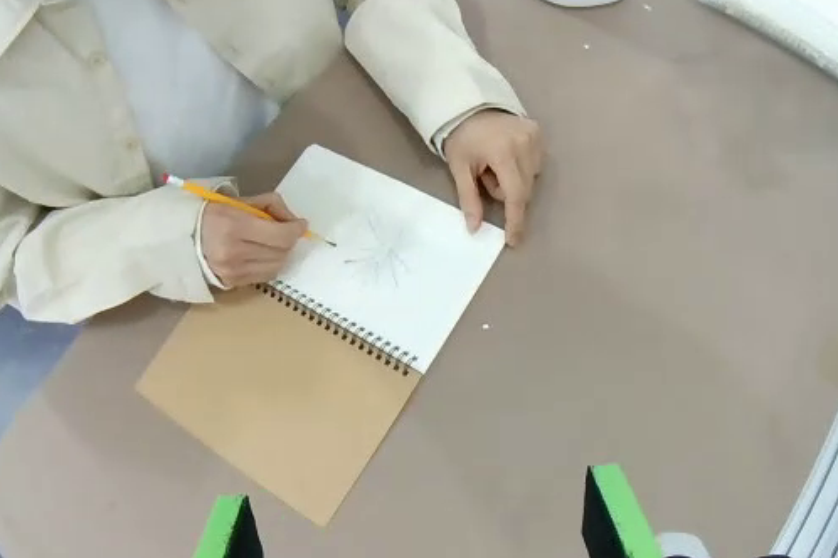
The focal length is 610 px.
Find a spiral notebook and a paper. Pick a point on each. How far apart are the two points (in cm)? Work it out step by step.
Spiral notebook: pixel (291, 375), depth ≈ 48.9 cm
Paper: pixel (404, 271), depth ≈ 50.5 cm
Gap across the image ≈ 12.6 cm
Depth gap = 50.5 - 48.9 = 1.6 cm
Straight-line distance = sqrt(gap across the image^2 + depth gap^2) = sqrt(12.6^2 + 1.6^2) = 12.7 cm
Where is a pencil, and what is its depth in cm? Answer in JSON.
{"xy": [190, 187], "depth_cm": 48.3}
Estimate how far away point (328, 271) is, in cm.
51.6
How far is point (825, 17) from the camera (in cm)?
46.1
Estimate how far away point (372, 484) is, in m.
0.449
